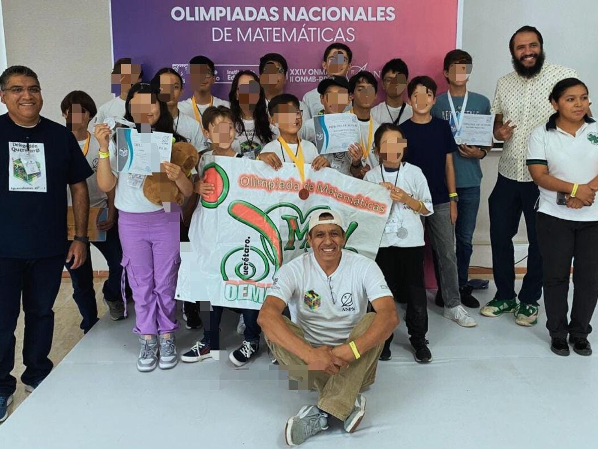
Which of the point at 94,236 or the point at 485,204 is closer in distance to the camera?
the point at 94,236

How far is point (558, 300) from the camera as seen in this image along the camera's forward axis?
3.18m

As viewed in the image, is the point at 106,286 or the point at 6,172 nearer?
the point at 6,172

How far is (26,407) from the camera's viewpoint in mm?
2597

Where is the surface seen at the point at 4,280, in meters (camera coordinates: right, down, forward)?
(-1.46, 0.28, 2.68)

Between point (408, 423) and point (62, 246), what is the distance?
195 centimetres

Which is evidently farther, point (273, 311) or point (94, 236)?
point (94, 236)

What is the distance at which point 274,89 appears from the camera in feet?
12.1

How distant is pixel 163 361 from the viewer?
301cm

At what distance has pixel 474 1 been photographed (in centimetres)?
442

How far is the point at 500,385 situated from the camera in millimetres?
2809

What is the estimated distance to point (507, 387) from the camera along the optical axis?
2.79m

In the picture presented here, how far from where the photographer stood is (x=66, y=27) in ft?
14.6

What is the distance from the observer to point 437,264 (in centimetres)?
368

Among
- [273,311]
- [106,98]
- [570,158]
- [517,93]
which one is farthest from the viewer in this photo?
[106,98]

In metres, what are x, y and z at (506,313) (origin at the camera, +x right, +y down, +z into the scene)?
(1.44, 0.62, 3.77)

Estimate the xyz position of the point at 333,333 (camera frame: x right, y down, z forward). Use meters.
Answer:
(0.17, 0.53, 2.65)

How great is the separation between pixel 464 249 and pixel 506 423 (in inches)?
65.2

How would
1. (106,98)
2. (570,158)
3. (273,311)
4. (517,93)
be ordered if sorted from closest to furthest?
(273,311) < (570,158) < (517,93) < (106,98)

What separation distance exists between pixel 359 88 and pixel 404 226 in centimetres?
93

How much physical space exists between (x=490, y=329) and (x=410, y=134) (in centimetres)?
138

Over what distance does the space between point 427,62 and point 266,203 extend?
6.40 feet

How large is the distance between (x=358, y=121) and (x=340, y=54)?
3.02ft
